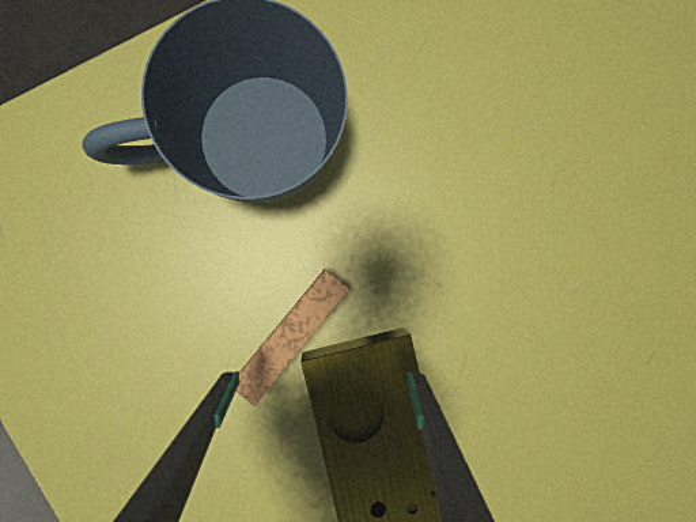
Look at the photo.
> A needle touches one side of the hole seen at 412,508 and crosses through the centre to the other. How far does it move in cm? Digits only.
0.6
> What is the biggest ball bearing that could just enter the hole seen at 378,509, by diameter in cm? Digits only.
0.9
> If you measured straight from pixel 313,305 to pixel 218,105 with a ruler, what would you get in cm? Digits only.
12.9
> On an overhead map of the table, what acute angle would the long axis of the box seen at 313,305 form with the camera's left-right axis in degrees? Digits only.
51
